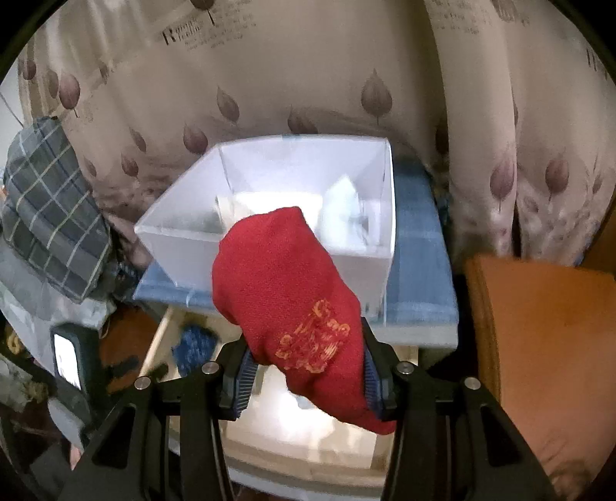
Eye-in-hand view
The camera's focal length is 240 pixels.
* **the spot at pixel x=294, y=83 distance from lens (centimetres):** 31.9
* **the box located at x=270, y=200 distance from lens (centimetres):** 41.7
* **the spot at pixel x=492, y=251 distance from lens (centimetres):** 36.4
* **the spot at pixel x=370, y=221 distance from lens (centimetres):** 35.9
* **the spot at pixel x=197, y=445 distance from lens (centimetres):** 4.2
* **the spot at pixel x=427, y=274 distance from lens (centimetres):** 28.1
